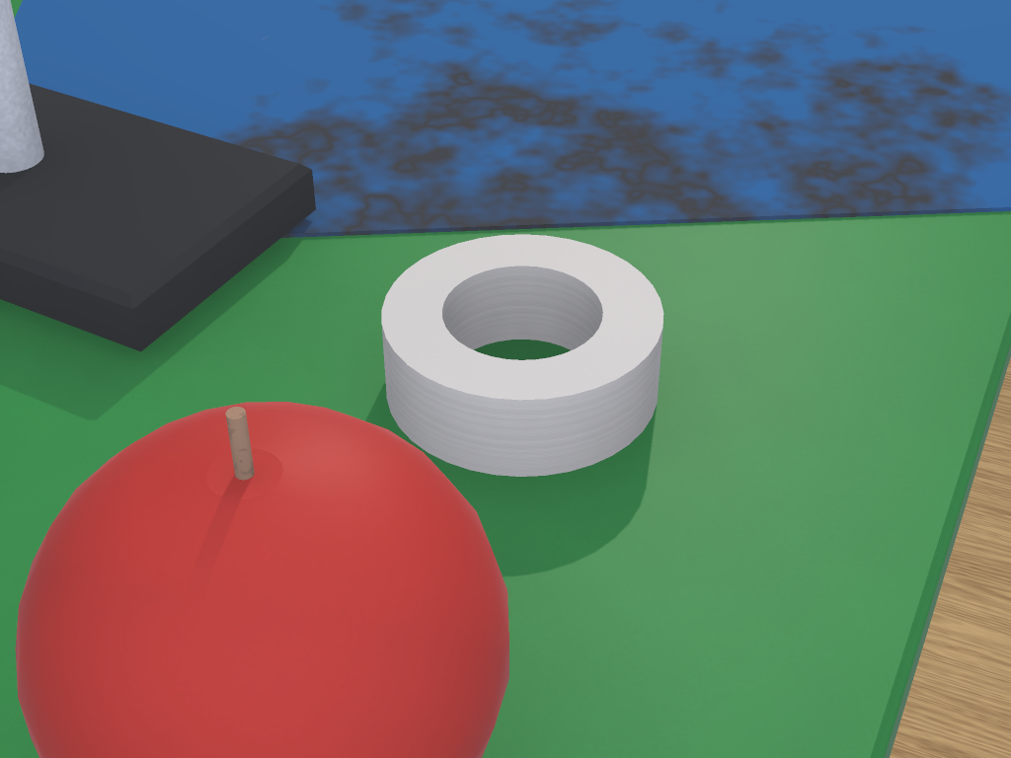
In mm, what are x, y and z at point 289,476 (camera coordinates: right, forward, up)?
(-28, 193, -13)

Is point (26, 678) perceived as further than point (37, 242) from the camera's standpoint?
No

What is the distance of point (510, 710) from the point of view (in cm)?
24.2

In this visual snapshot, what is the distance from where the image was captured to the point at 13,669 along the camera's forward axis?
0.249 m

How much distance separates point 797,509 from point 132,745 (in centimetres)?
14.1

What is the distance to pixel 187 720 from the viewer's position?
0.179 meters

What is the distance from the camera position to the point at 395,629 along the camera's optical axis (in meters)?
0.186

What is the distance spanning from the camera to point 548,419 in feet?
0.913

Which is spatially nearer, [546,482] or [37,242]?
[546,482]

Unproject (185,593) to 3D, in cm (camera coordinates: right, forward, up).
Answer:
(-3.9, 18.2, -2.6)

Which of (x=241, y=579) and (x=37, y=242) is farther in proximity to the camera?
(x=37, y=242)

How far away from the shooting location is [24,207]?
13.11 inches

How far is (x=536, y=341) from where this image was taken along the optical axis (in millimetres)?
321

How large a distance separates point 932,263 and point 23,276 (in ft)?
0.666

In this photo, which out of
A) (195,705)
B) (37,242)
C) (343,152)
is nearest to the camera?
(195,705)

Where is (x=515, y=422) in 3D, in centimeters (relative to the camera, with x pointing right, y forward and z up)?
(0.2, 27.8, -0.8)

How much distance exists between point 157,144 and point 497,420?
0.129 meters

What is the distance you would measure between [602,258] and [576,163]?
0.237 ft

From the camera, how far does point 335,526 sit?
0.188m

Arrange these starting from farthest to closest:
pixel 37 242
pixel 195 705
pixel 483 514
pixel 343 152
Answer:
pixel 343 152, pixel 37 242, pixel 483 514, pixel 195 705

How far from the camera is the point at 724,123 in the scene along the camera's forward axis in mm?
393

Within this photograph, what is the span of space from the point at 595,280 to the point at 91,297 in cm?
10.5
